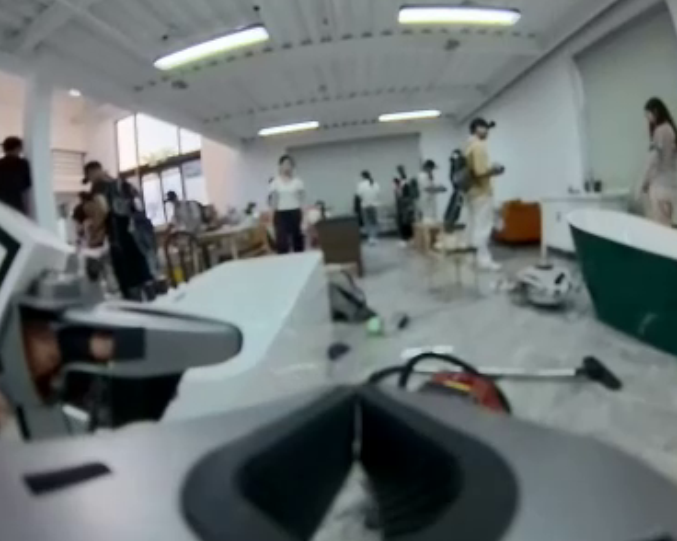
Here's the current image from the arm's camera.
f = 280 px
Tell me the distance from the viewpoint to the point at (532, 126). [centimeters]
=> Roughly 333.0cm.
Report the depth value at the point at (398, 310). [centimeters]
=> Roughly 224.4cm.
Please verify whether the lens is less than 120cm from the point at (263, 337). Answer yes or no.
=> Yes.
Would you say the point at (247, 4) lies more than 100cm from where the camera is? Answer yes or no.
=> Yes.
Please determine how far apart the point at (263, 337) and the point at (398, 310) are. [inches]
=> Roughly 66.5in.
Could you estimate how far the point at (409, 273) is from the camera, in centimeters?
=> Roughly 328.1cm.
